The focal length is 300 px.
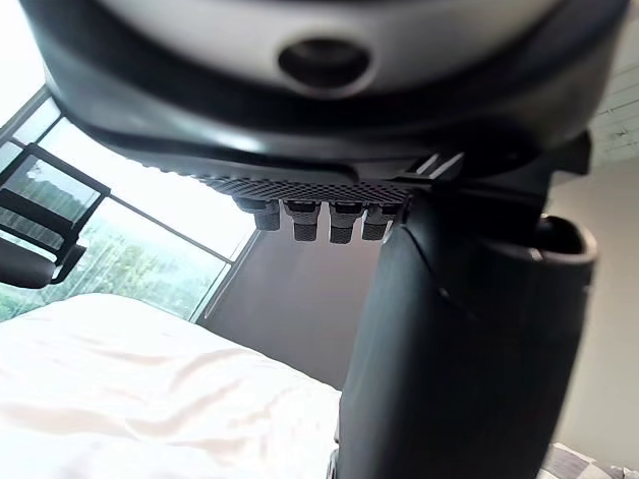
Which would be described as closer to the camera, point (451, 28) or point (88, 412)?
point (451, 28)

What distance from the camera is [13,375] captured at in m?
0.31

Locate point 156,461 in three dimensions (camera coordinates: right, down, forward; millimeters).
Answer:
(-153, 208, 279)

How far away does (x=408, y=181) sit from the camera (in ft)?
0.20

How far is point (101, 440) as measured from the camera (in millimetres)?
274

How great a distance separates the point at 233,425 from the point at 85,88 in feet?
1.63

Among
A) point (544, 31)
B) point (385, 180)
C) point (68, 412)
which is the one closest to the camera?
point (544, 31)

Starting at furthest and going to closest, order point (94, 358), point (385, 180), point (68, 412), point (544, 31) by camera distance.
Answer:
1. point (94, 358)
2. point (68, 412)
3. point (385, 180)
4. point (544, 31)

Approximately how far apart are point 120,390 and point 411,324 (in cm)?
46.1

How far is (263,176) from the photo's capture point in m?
0.07

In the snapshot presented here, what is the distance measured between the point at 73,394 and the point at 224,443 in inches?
7.00

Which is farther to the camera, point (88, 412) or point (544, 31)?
point (88, 412)

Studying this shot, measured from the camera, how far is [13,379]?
305 millimetres

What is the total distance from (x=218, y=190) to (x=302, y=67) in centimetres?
4.7

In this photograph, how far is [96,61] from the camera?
0.04m

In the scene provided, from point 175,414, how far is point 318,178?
1.446 ft

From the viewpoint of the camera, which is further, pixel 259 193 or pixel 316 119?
pixel 259 193

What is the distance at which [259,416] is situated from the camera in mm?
517

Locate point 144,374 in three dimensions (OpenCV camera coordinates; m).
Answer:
(-0.262, 0.204, 0.458)

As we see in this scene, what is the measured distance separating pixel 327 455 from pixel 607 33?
1.949 feet

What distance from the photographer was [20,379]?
0.31m

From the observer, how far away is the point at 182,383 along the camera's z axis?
19.27 inches

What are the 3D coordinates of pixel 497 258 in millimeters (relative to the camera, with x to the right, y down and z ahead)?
(28, 3, 46)
